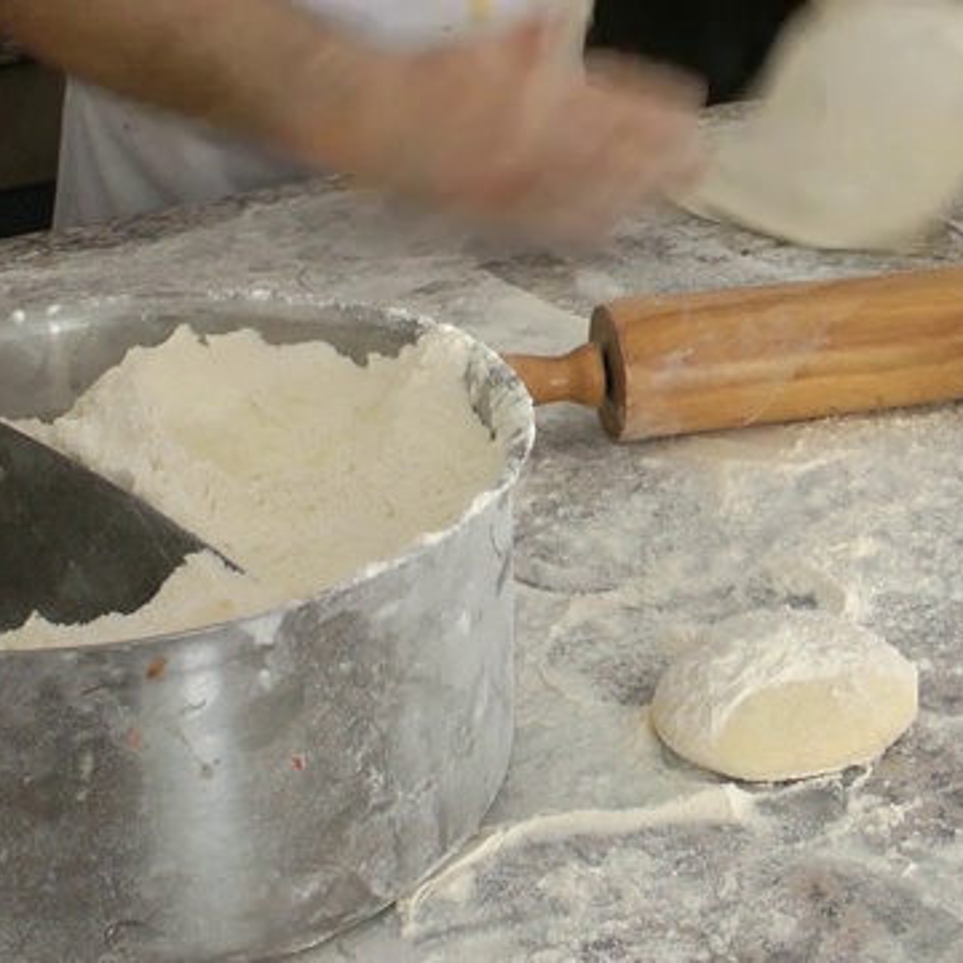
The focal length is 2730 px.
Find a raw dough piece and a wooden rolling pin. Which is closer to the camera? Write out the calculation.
Raw dough piece: at (785, 696), depth ≈ 93.0 cm
Wooden rolling pin: at (932, 333), depth ≈ 118.2 cm
Comparison: 93.0 < 118.2
Answer: raw dough piece
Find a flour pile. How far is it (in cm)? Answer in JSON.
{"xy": [209, 472], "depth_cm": 94.2}
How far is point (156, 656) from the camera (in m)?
0.782
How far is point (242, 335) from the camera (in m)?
0.976
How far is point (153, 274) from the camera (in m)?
1.390
